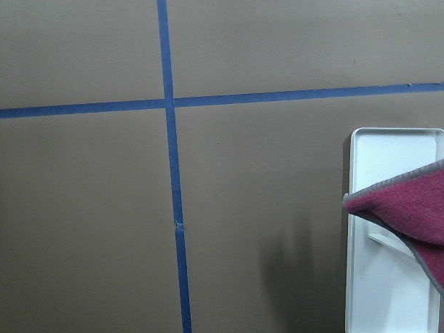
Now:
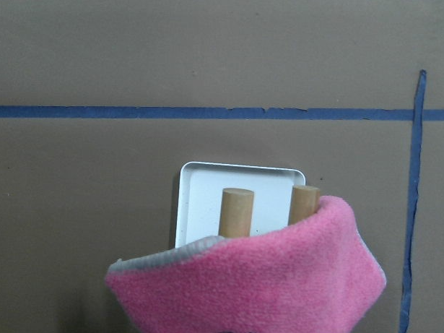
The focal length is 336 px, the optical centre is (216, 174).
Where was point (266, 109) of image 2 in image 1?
[410, 85]
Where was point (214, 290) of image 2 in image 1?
out of view
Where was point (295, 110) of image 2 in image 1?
[432, 83]
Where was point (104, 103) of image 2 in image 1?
[289, 89]
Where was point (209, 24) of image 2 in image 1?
[364, 24]
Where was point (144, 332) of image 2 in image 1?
[408, 225]
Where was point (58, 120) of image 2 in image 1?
[255, 104]
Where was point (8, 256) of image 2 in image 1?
[219, 213]
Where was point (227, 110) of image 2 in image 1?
[381, 88]
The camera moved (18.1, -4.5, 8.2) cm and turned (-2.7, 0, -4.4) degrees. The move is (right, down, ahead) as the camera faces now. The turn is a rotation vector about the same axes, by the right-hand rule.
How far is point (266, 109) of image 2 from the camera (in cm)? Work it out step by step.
In image 1: (410, 85)
Lens distortion: small
Without the rotation = (410, 85) rotated by (2.7, 0, 4.4) degrees = (419, 83)
Parallax in x = 419 - 266 = 153 px
Pixels from centre = 419 - 216 = 203 px
Depth = (focal length × move right - pixels from centre × move ahead) / parallax = (336 × 18.1 - 203 × 8.2) / 153 = (6081.6 - 1664.6) / 153 = 4417 / 153 = 28.9 cm
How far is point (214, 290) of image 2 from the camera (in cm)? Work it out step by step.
In image 1: out of view, so can't triangulate
Depth ≈ 15.6 cm
